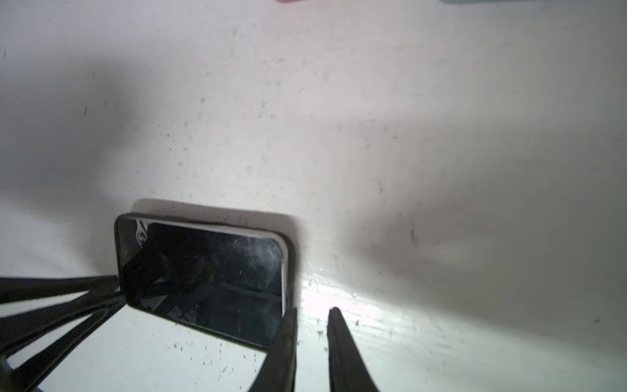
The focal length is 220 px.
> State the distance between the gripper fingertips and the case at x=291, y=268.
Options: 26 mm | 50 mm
50 mm
